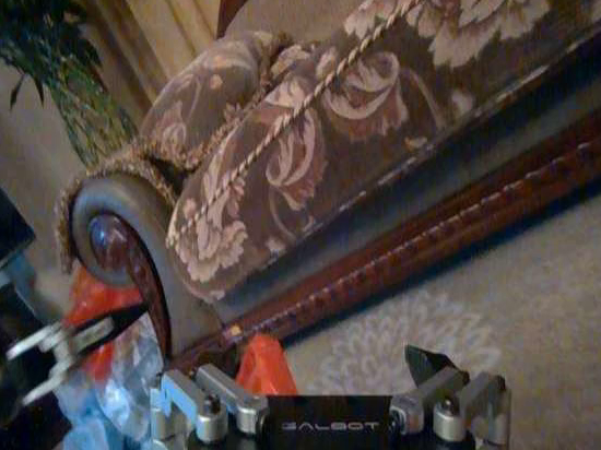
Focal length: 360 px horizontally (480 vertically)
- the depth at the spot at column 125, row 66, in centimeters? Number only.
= 235.8
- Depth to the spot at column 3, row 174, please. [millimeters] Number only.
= 2033
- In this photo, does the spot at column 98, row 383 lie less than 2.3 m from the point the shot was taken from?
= yes
